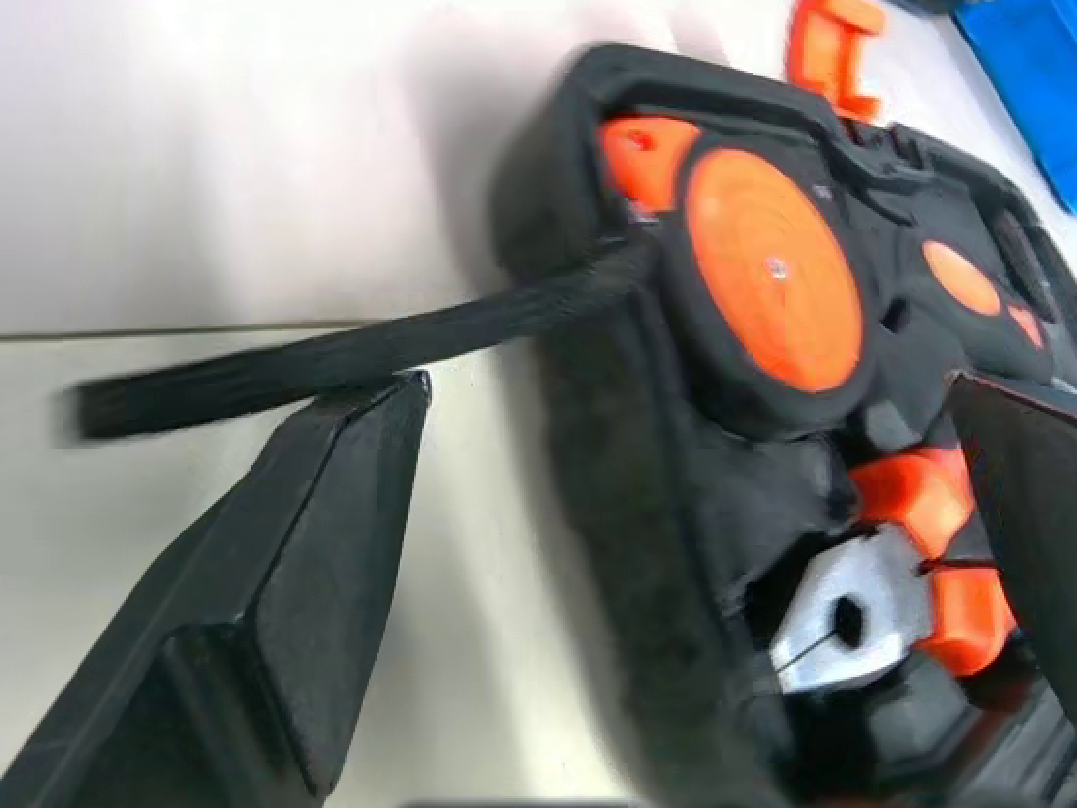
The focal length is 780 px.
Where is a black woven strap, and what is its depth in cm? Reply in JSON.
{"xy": [246, 383], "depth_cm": 7.8}
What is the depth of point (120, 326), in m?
0.092
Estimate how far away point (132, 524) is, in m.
0.082
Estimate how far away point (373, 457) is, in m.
0.082
